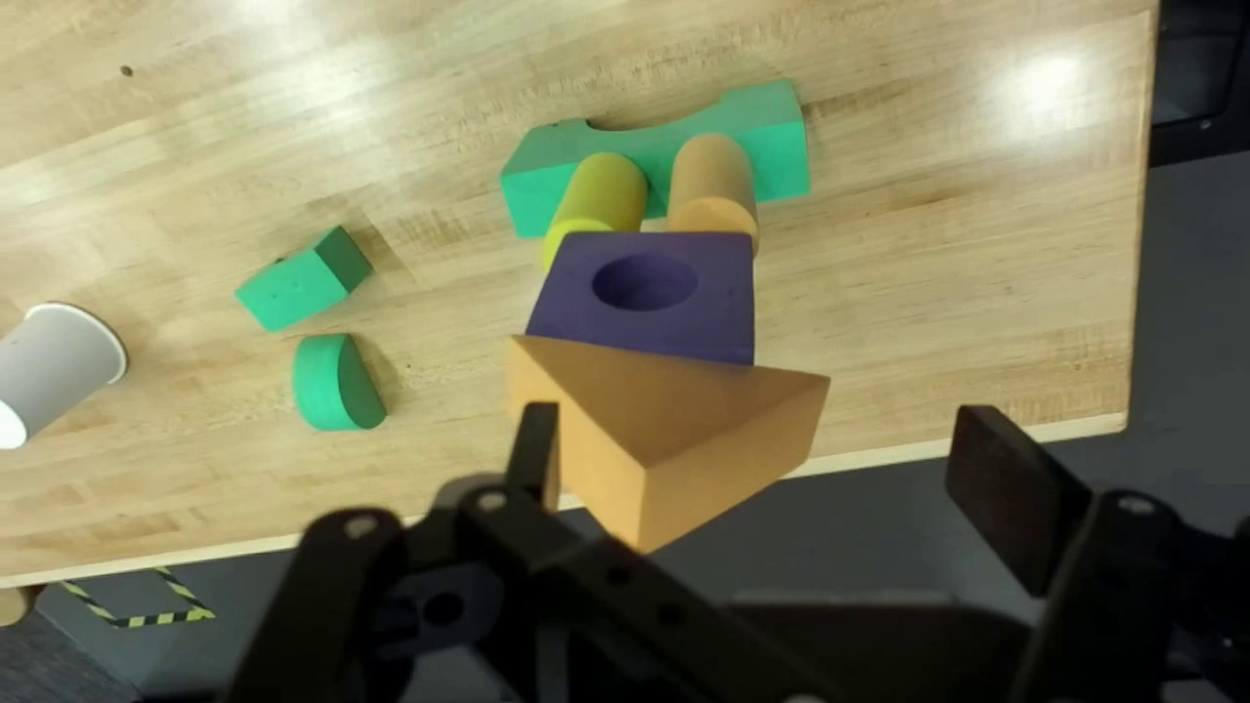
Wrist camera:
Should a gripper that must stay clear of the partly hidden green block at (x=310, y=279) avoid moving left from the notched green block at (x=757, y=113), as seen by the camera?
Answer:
Yes
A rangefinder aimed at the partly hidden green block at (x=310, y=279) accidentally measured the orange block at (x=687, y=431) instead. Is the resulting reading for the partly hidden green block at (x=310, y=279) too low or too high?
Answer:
Too low
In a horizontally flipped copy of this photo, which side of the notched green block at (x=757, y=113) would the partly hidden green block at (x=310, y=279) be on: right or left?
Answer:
Right
